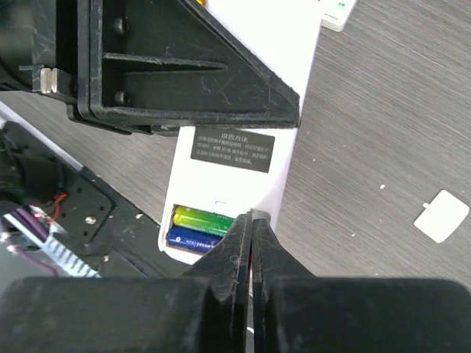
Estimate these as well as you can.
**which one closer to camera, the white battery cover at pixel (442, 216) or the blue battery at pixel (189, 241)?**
The blue battery

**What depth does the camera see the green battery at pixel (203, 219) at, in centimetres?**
About 15.5 cm

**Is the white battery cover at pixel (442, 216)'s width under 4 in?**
Yes

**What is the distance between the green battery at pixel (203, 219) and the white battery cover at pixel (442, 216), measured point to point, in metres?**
About 0.298 m

